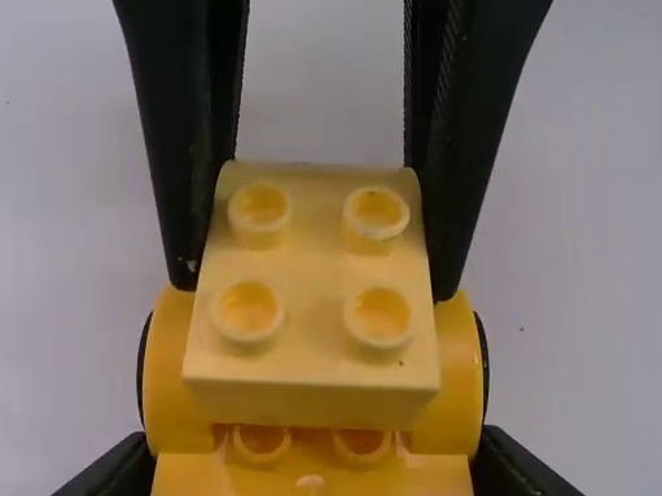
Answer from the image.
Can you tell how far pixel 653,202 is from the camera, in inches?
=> 6.0 inches
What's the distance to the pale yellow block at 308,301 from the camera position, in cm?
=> 7.0 centimetres
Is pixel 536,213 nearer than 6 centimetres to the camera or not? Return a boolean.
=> false
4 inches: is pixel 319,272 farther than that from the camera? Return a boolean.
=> false
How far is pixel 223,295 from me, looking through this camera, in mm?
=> 67 millimetres
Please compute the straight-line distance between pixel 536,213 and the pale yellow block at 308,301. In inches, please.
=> 4.0 inches
